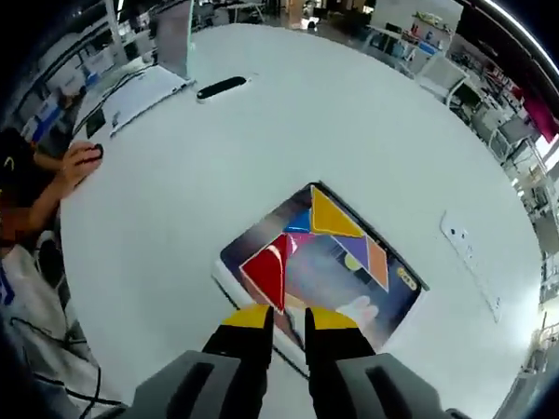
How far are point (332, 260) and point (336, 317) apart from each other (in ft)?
0.381

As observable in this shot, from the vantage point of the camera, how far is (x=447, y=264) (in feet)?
0.708

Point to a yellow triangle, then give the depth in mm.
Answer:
(334,217), 222 mm

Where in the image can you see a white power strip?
(472, 262)

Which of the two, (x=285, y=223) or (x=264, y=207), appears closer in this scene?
(x=285, y=223)

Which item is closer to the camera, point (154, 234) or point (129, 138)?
point (154, 234)

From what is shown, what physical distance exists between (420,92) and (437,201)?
0.507 meters

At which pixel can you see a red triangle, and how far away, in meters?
(267, 270), 0.193 meters

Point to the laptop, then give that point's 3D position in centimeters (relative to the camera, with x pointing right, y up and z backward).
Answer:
[150,74], at (-44.5, 46.1, -44.4)

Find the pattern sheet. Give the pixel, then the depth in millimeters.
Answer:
[396, 293], 179 millimeters

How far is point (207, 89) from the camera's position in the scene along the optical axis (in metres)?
0.356

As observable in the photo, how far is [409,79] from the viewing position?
1.718 ft

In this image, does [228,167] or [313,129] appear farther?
[313,129]

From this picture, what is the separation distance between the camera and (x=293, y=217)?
221 millimetres

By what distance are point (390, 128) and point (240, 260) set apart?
378 millimetres

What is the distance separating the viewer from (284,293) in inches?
7.17

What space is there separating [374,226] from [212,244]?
0.634ft

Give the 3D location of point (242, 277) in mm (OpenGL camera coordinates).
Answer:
(-38, -69, -188)

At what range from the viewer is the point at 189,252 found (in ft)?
0.710

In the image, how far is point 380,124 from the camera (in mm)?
341

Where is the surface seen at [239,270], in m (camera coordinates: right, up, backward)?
(-0.041, -0.062, -0.192)

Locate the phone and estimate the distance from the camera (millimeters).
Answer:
(221, 87), 363 millimeters

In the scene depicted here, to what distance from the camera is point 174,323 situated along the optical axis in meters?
0.177
